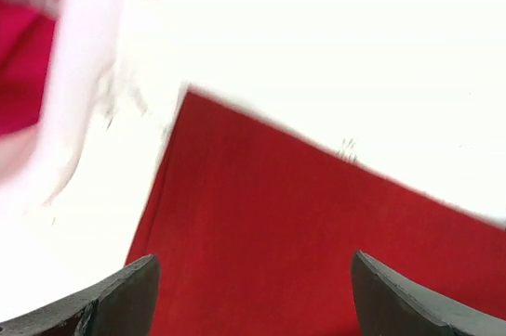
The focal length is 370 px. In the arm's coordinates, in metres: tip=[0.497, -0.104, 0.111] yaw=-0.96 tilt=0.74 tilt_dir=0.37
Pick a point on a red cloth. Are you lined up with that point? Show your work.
Red cloth: at (257, 219)
Spot straight below the gripper: (224, 224)
Gap right in the picture ≈ 0.021 m
Gap up in the picture ≈ 0.002 m
Picture right, in the arm's axes = (cos(yaw), sin(yaw)) = (cos(-0.96), sin(-0.96)) = (0.574, -0.819)
Picture up, in the arm's axes = (-sin(yaw), cos(yaw)) = (0.819, 0.574)
Move = gap right × picture right + gap up × picture up = 0.021 × (0.574, -0.819) + 0.002 × (0.819, 0.574) = (0.014, -0.016) m
Goal = tip + move = (0.497, -0.104) + (0.014, -0.016) = (0.511, -0.120) m
Distance to move = √(0.014² + (-0.016)²) = 0.021 m
Lined up (within 0.02 m)? 0.021 ≥ 0.02, so no
